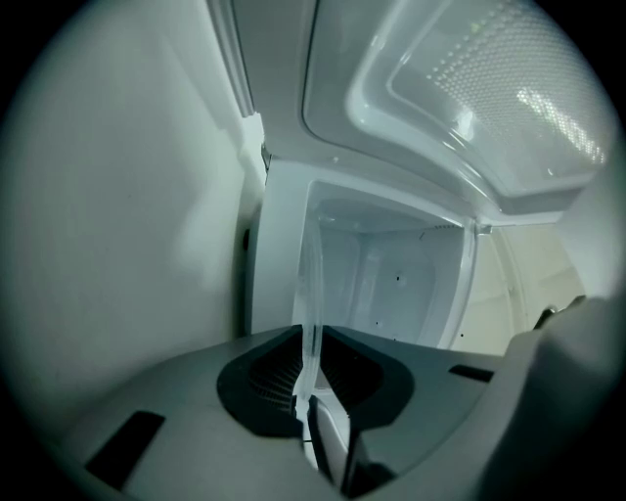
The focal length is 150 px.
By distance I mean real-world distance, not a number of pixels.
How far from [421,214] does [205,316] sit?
188 mm

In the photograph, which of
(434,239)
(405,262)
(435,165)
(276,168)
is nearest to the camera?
(435,165)

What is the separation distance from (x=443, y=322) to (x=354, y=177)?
17.9 centimetres

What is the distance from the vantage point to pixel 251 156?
4.01 inches

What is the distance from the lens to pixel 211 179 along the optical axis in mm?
64

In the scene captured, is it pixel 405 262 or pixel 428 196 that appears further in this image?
pixel 405 262

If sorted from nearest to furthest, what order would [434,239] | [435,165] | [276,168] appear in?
[435,165] → [276,168] → [434,239]

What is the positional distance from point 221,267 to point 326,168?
0.093 metres

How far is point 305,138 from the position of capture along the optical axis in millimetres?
60

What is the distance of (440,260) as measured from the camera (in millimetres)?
144

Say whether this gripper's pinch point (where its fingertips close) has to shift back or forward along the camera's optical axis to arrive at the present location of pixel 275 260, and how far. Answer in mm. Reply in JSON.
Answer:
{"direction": "back", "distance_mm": 20}

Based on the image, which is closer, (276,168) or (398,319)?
(276,168)

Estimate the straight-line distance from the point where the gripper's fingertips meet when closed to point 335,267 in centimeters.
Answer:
25.2

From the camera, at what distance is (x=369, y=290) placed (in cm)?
32.4

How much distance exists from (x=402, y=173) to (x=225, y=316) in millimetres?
152

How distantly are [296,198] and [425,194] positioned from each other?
0.097 metres

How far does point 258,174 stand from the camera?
4.90 inches

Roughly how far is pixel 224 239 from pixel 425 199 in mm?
156

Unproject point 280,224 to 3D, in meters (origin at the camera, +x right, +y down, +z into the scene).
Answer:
(-0.020, -0.015, 0.089)

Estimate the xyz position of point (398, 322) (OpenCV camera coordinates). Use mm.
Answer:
(147, 126, 218)

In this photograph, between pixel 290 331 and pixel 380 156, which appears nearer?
pixel 380 156

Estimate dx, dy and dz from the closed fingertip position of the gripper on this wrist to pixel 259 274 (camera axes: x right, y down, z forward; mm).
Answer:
(-42, -38, -21)

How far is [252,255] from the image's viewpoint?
0.094m

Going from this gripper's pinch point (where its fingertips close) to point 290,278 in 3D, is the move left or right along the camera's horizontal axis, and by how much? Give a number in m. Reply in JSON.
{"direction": "left", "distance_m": 0.022}

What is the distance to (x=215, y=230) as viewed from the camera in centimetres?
7.6

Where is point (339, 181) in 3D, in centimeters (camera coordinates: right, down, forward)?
(1.8, -4.5, 9.2)

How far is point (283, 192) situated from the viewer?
87 mm
